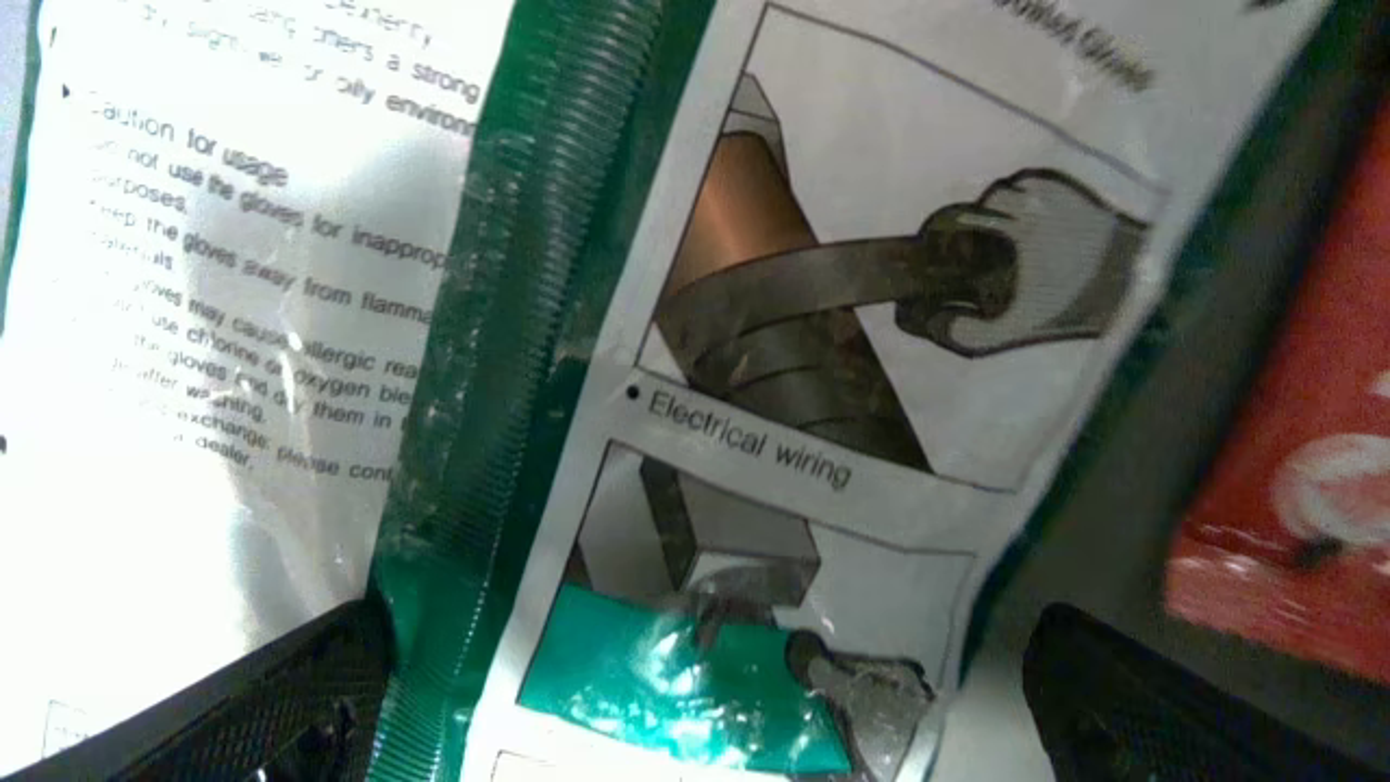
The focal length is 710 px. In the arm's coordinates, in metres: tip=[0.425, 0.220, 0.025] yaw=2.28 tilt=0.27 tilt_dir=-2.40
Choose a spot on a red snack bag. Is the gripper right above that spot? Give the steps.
Red snack bag: at (1282, 552)
Going straight down, the gripper lands at: (692, 641)
Gap right in the image ≈ 0.073 m
Gap up in the image ≈ 0.016 m
Image right, in the arm's axes = (cos(yaw), sin(yaw)) = (cos(2.28), sin(2.28)) = (-0.651, 0.759)
Image up, in the arm's axes = (-sin(yaw), cos(yaw)) = (-0.759, -0.651)
Move = gap right · image right + gap up · image up = 0.073 · (-0.651, 0.759) + 0.016 · (-0.759, -0.651) = (-0.060, 0.045) m
Target = tip + move = (0.425, 0.220) + (-0.060, 0.045) = (0.365, 0.265) m
Length of the move = √((-0.060)² + 0.045²) = 0.075 m
Lined up (within 0.02 m)? 0.075 ≥ 0.02, so no
